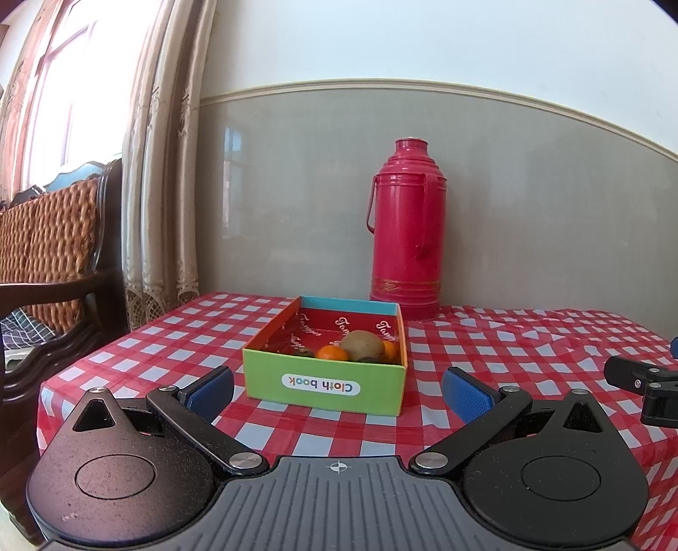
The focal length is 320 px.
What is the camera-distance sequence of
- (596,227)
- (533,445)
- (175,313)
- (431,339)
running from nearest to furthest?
(533,445)
(431,339)
(175,313)
(596,227)

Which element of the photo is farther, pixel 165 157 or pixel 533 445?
pixel 165 157

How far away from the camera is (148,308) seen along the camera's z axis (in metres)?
0.67

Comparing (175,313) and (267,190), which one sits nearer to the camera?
(175,313)

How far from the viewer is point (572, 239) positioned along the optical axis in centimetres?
64.6

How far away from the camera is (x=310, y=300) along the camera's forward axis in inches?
20.62

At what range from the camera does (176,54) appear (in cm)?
56.5

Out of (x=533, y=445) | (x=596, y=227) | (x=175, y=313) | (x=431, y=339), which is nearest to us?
(x=533, y=445)

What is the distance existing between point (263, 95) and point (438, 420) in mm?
812

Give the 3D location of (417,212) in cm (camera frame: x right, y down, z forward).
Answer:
(14.1, -14.4, 54.8)

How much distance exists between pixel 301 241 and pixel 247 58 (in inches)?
22.18

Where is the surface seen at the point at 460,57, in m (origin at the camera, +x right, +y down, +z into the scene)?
(0.312, -0.608, 0.601)

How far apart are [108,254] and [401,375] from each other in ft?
2.69

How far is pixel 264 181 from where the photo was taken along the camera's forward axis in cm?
73.7

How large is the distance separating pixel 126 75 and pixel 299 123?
842mm

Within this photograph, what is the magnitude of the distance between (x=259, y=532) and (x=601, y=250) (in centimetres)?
95.2

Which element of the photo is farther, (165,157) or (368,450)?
(165,157)

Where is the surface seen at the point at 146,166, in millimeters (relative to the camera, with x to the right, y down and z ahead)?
(-460, -302, 607)

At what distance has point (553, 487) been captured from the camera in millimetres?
43

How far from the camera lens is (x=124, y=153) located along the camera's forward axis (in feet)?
2.08

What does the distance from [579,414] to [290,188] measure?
29.38 inches

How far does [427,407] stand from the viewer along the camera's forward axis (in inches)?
12.25

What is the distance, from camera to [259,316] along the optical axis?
58.7cm
